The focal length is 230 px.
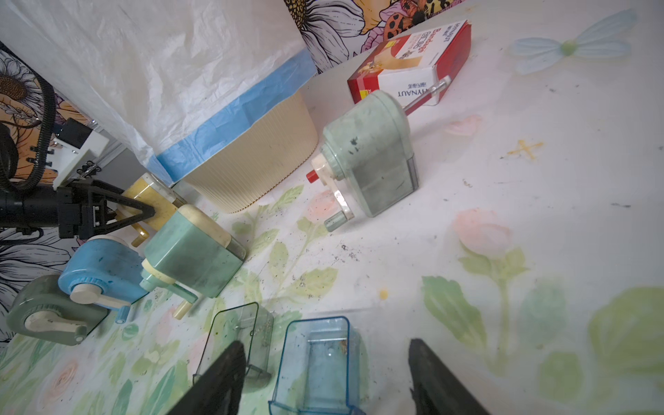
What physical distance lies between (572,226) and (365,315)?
0.497 ft

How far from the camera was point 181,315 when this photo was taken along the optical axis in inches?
9.83

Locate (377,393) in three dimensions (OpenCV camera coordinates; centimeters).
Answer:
(3.3, 10.4, 14.7)

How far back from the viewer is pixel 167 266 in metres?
0.217

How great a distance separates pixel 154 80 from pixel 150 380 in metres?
0.264

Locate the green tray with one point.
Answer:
(238, 334)

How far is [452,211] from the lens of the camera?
0.197 meters

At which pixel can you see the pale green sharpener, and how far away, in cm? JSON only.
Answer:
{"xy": [369, 162], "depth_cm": 18.5}

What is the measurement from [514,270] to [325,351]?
0.141 metres

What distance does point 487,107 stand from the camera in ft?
0.821

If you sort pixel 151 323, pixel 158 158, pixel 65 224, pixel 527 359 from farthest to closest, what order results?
pixel 65 224, pixel 151 323, pixel 158 158, pixel 527 359

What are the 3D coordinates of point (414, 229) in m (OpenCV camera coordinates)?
(0.077, 0.011, 0.202)

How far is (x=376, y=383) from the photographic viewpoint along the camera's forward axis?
0.151 m

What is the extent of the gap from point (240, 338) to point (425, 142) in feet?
0.873

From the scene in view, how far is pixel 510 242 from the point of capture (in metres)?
0.165

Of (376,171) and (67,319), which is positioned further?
(67,319)

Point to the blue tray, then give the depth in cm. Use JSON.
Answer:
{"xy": [320, 362], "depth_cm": 17.3}

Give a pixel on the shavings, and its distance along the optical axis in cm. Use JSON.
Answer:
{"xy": [347, 247], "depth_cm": 22.1}

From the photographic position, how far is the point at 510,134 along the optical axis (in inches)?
8.57

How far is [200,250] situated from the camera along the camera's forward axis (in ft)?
0.760

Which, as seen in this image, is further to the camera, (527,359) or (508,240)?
(508,240)

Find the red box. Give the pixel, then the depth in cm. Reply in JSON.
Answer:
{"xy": [412, 62], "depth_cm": 29.1}
